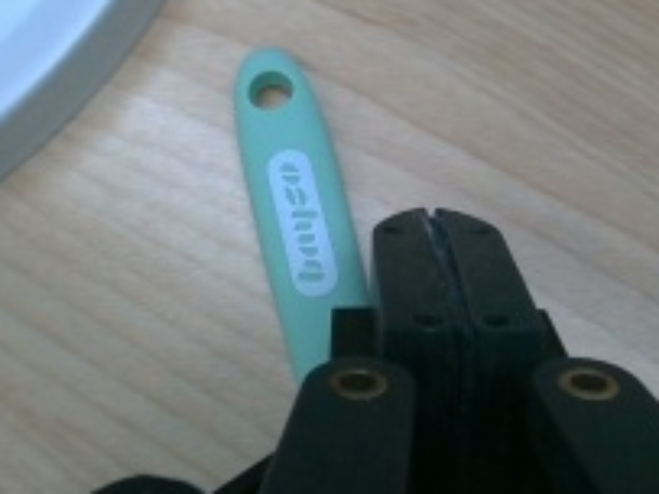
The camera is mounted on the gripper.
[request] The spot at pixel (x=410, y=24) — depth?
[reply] Approx. 5.0 inches
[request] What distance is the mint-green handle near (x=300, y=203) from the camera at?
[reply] Approx. 4.5 inches
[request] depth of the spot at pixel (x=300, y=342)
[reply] Approx. 4.0 inches
